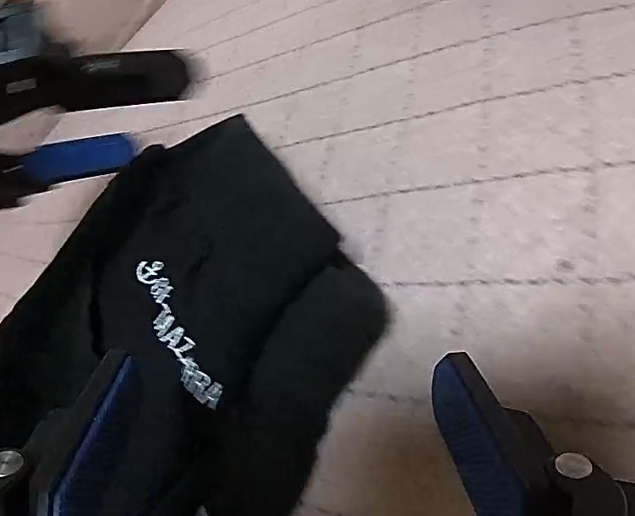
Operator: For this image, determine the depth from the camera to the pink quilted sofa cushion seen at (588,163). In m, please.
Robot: ~0.189 m
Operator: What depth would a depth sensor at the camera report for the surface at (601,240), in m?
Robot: ~0.172 m
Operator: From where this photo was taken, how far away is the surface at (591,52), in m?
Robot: ~0.210 m
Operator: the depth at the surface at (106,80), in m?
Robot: ~0.164 m
